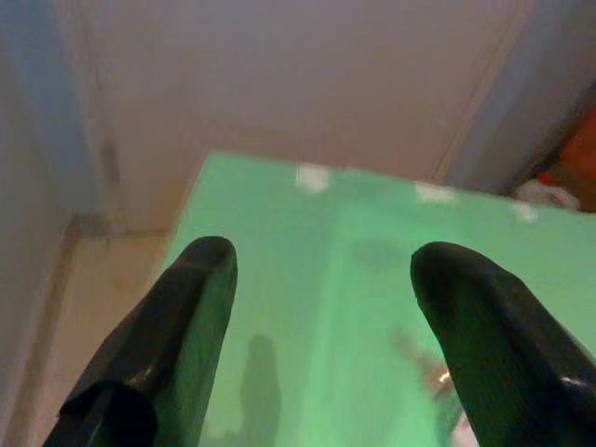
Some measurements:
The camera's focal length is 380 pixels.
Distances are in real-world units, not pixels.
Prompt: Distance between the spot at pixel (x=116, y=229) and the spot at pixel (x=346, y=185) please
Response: 73.8 centimetres

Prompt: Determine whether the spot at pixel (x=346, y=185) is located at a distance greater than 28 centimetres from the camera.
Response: yes

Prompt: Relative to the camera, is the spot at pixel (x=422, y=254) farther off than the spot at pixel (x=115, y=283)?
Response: no

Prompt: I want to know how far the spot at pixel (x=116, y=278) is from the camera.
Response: 87.0 centimetres

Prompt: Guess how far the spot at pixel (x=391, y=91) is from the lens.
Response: 82.2 centimetres

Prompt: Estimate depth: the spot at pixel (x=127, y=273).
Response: 88.2 centimetres

